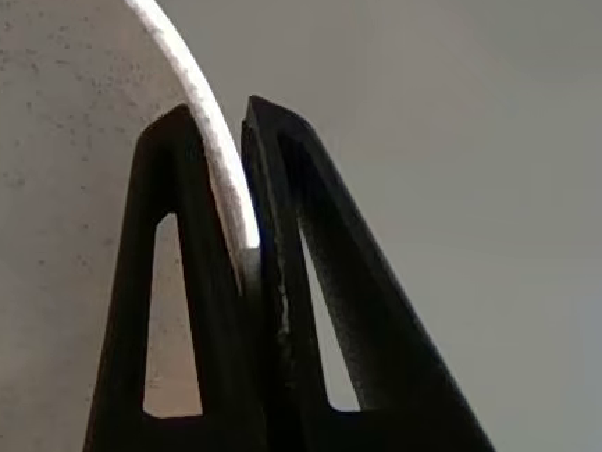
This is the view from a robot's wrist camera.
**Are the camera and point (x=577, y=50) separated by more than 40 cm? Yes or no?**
No

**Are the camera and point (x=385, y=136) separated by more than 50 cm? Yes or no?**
No

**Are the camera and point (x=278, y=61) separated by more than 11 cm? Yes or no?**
Yes

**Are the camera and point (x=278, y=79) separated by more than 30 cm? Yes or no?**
No

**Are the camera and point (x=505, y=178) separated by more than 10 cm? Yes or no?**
Yes

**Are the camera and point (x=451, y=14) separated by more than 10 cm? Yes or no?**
Yes

